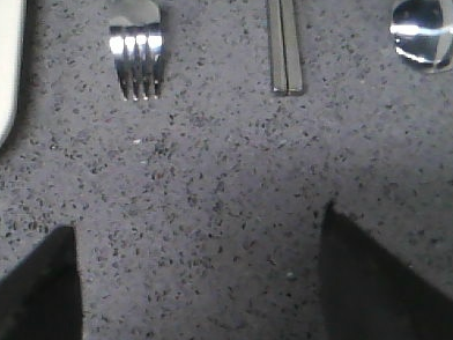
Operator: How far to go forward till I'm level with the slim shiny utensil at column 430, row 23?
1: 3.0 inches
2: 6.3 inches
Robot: 2: 6.3 inches
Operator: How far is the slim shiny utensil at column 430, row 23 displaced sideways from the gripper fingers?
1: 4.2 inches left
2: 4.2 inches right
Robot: 2: 4.2 inches right
